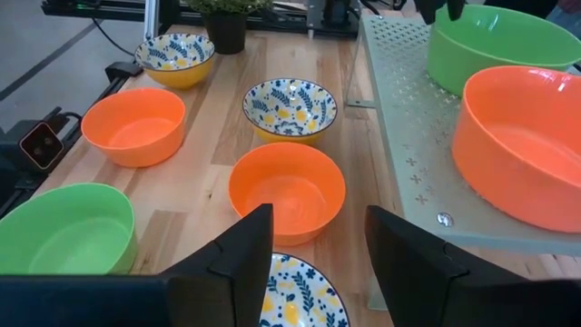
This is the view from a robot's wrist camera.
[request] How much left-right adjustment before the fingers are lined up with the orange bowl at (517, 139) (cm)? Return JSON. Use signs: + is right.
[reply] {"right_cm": 14.5}
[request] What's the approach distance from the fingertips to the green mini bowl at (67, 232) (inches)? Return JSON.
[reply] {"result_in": 6.2}
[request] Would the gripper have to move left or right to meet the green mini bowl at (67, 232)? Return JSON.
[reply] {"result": "left"}
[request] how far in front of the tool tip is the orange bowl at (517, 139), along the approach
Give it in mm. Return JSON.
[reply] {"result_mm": 100}
